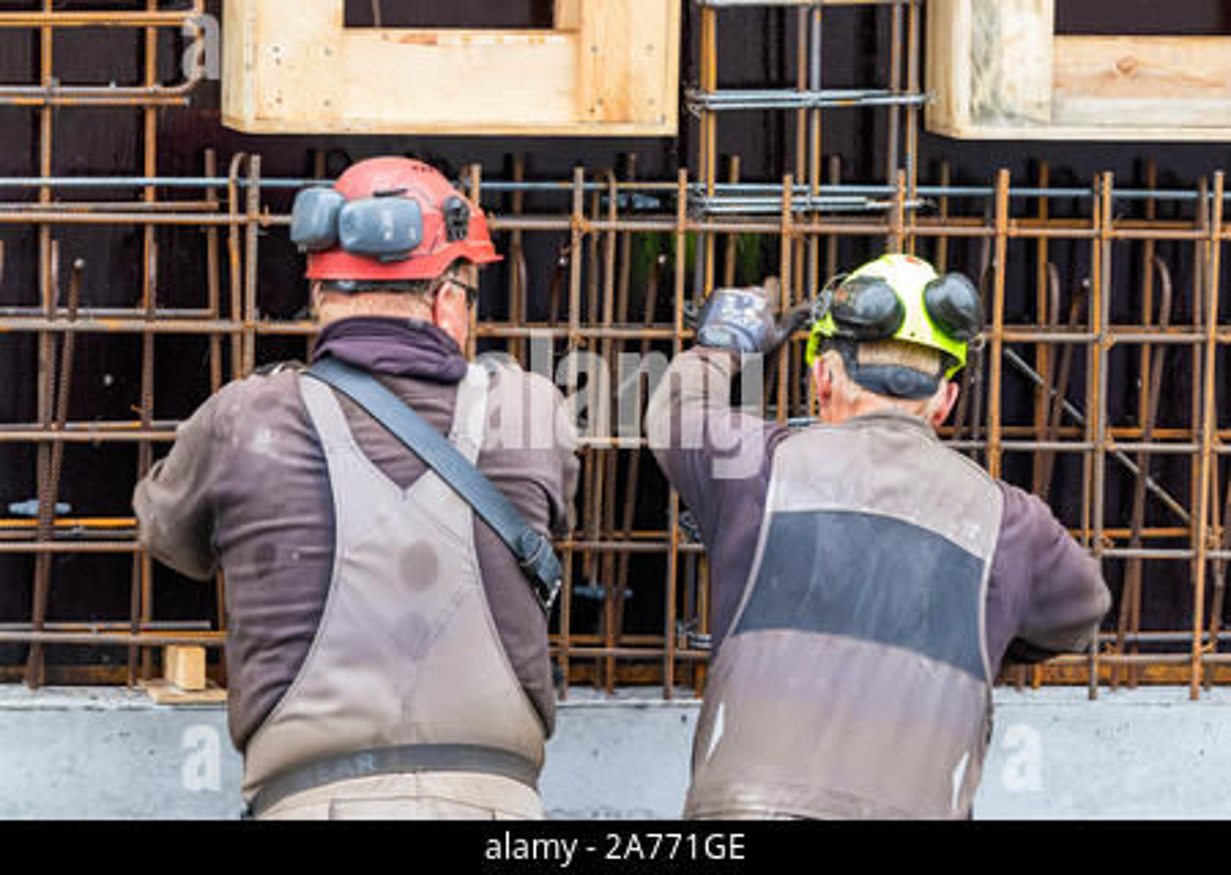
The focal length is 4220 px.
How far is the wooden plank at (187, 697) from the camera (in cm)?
1287.9
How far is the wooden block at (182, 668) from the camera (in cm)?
1295.3
